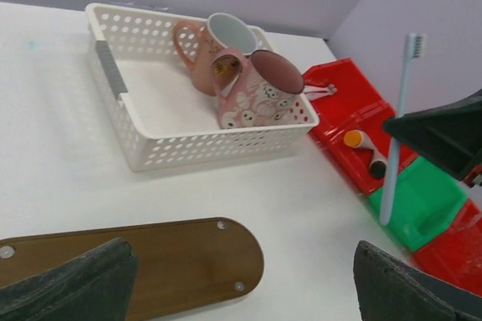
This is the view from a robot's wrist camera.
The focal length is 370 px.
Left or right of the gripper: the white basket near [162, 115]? From what I can see, left.
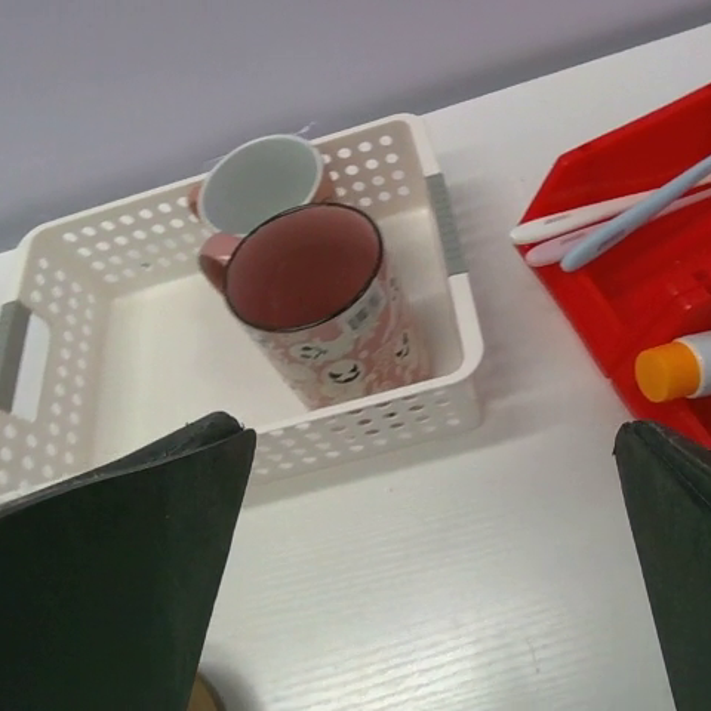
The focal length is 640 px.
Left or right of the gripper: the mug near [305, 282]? From what I can see, left.
